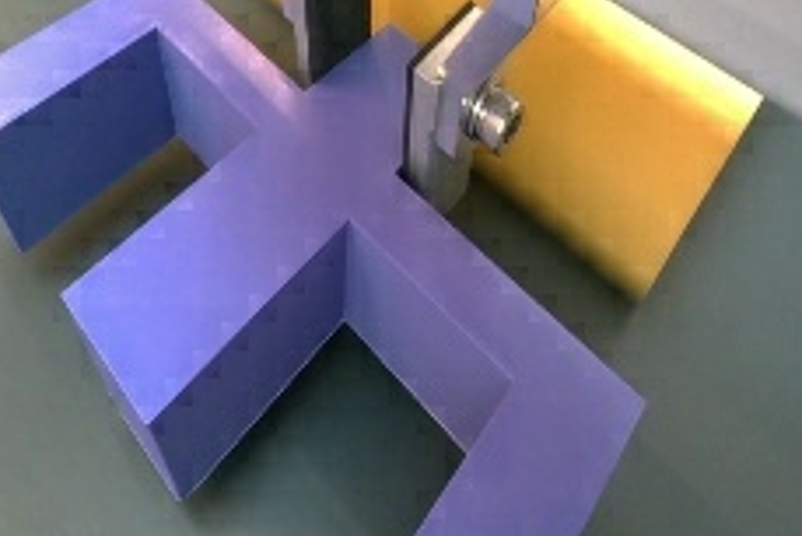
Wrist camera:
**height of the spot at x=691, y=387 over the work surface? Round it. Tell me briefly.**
Its height is 0 inches.

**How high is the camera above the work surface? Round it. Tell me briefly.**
The camera is at 5 inches.

